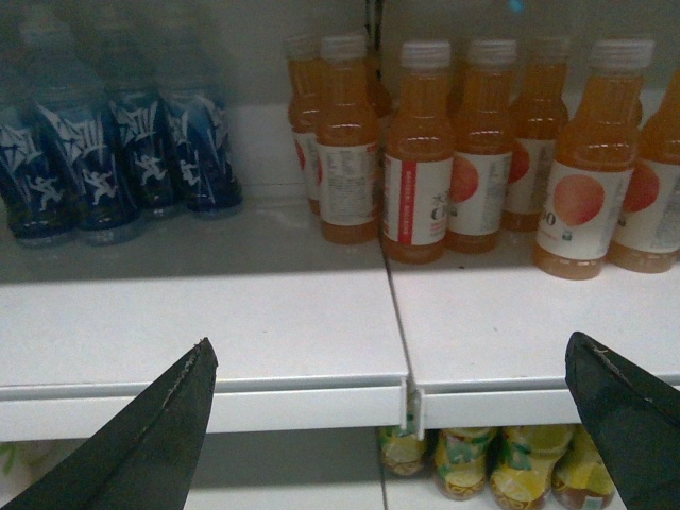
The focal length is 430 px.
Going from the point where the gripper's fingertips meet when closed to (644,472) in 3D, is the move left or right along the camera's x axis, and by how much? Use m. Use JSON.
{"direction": "right", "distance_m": 0.045}

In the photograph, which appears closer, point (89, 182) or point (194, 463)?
point (194, 463)

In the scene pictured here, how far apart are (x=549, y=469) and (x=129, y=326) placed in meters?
0.440

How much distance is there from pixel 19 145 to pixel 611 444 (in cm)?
53.4

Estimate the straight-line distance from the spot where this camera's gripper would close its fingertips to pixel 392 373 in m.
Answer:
0.203

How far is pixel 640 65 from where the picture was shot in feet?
1.057

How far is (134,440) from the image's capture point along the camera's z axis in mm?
69

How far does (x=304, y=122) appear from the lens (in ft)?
1.512

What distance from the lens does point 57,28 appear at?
414 millimetres

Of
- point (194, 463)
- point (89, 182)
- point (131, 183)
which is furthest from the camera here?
point (131, 183)

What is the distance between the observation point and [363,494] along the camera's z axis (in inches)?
20.42

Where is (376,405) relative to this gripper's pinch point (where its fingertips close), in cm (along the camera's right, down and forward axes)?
(1.0, 7.5, 19.9)

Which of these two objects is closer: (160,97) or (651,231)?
(651,231)

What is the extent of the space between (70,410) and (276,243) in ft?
0.799

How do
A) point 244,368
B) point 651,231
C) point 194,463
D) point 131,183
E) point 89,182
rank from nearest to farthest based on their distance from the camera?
point 194,463 → point 244,368 → point 651,231 → point 89,182 → point 131,183

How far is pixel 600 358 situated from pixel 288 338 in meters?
0.267

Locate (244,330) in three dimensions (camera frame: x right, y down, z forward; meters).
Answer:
(-0.084, 0.052, 0.343)

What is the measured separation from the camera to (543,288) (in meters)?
0.393

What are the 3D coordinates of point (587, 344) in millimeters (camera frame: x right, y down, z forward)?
(51, 17, 92)

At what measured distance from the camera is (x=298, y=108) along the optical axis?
462 mm

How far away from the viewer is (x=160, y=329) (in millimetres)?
348

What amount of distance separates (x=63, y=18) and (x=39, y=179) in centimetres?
17.1

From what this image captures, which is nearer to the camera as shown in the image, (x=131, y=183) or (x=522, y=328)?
(x=522, y=328)

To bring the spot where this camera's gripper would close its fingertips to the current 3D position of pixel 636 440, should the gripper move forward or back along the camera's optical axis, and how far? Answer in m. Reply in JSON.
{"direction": "back", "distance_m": 0.021}

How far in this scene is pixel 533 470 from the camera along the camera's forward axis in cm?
45.3

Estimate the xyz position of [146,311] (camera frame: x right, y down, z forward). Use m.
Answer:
(-0.176, 0.040, 0.371)

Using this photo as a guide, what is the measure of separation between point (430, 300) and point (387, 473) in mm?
281
